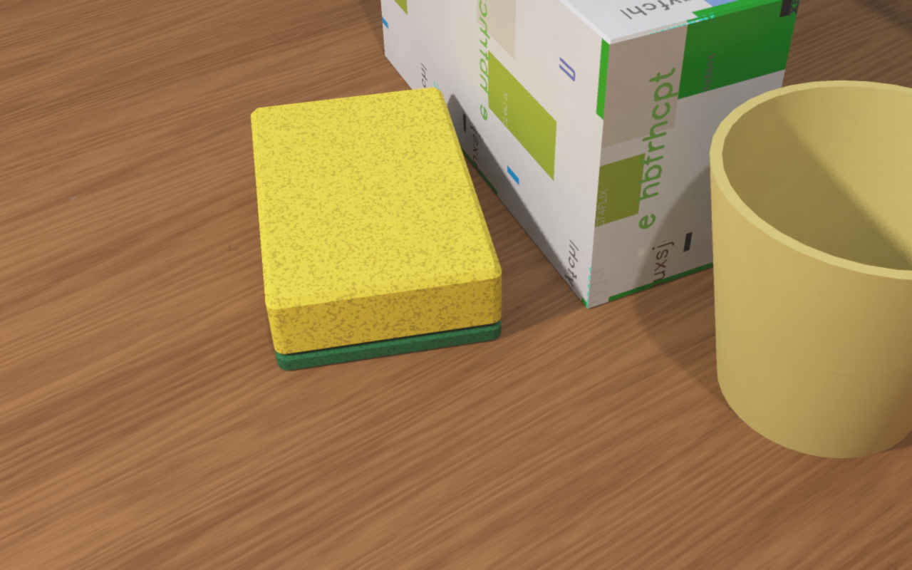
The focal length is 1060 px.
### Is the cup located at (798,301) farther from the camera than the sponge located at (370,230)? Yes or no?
No.

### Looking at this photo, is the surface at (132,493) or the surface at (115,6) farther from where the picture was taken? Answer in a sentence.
Between the surface at (132,493) and the surface at (115,6), the greater distance from the camera belongs to the surface at (115,6).

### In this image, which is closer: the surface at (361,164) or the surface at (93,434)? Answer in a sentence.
Comparing the surface at (361,164) with the surface at (93,434), the nearer to the camera is the surface at (93,434).

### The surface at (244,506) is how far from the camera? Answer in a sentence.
Along the camera's viewing axis, the surface at (244,506) is 28.2 centimetres out.

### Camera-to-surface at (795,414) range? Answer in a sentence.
The estimated depth of the surface at (795,414) from the camera is 28.0 centimetres.

